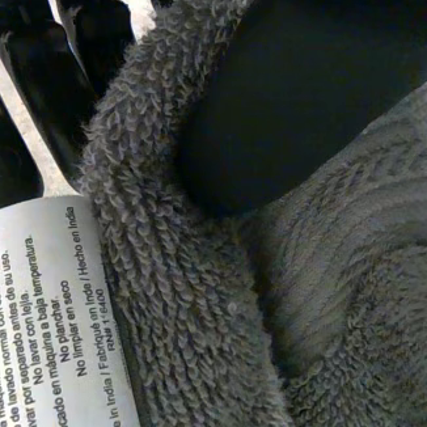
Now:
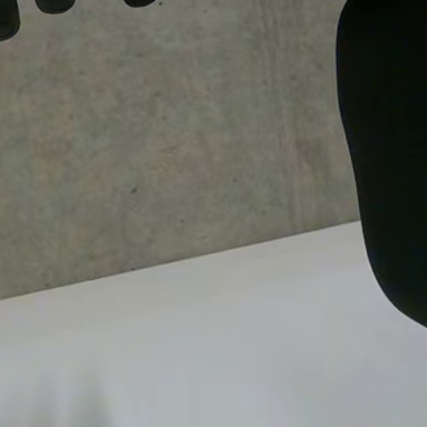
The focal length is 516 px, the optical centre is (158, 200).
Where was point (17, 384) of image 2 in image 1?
out of view
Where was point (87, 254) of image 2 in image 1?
out of view
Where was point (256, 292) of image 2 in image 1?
out of view
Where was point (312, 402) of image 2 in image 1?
out of view
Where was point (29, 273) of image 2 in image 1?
out of view
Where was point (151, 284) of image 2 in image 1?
out of view
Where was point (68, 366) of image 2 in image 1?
out of view
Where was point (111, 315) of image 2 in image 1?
out of view
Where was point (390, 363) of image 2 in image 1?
out of view
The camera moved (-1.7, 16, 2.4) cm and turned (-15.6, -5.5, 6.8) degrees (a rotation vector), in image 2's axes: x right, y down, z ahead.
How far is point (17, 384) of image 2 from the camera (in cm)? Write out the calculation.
In image 1: out of view, so can't triangulate
Estimated depth: about 41.5 cm
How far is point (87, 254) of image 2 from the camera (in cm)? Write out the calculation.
In image 1: out of view, so can't triangulate
Estimated depth: about 64.2 cm
